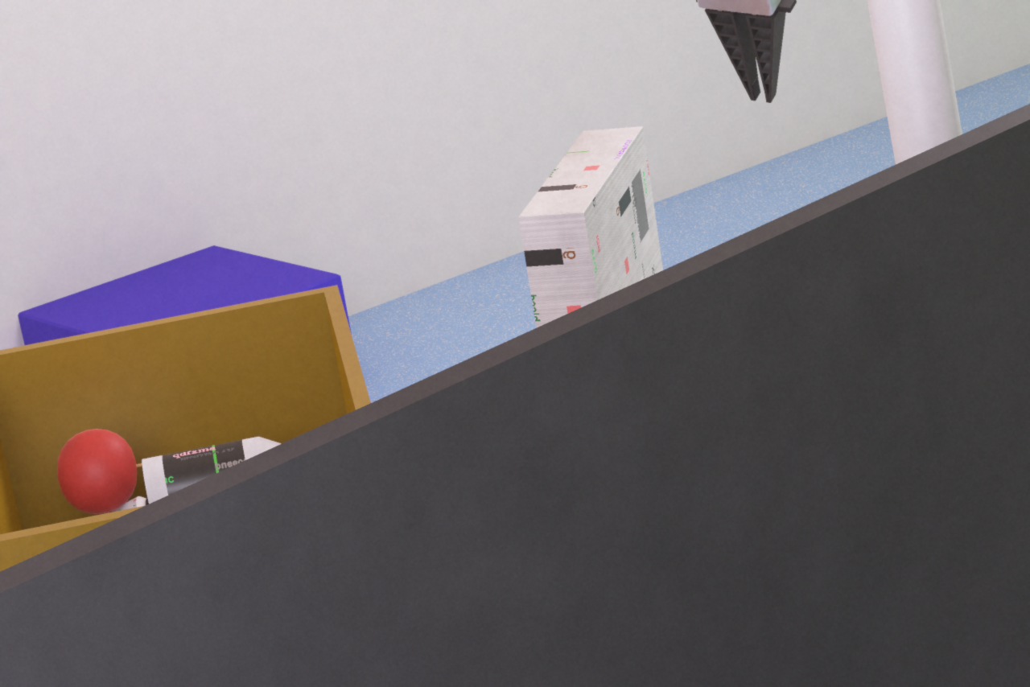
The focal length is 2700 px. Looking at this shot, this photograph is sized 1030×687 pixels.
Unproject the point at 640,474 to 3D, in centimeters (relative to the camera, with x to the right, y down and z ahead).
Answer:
(6.5, 6.8, 139.7)

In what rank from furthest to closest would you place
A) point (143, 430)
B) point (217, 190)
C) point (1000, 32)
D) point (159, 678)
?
1. point (1000, 32)
2. point (217, 190)
3. point (143, 430)
4. point (159, 678)

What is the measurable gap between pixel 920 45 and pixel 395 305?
114.65 inches

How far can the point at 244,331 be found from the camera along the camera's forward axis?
2169 millimetres

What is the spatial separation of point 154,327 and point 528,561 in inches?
34.02

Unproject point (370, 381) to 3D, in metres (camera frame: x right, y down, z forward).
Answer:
(-0.247, 0.065, 4.612)

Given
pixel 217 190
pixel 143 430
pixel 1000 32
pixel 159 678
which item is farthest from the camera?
pixel 1000 32

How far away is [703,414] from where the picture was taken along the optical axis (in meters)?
1.42

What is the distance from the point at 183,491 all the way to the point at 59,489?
3.245ft

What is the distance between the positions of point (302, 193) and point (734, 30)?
241.4cm

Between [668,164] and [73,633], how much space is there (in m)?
4.19

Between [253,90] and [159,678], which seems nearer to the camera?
[159,678]

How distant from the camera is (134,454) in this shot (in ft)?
7.18

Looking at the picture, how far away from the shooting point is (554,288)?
2.11 meters

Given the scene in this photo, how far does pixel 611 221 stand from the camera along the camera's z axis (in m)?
2.16

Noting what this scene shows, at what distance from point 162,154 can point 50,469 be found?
2.53 metres

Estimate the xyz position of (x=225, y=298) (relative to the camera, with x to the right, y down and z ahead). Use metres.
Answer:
(-0.478, -0.074, 4.465)

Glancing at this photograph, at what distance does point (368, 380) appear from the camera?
15.146ft

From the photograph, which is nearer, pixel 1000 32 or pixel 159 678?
pixel 159 678

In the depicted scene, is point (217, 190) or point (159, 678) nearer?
point (159, 678)

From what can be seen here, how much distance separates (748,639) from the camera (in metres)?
1.47

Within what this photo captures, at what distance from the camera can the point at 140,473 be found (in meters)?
2.19

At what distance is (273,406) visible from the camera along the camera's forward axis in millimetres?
2193
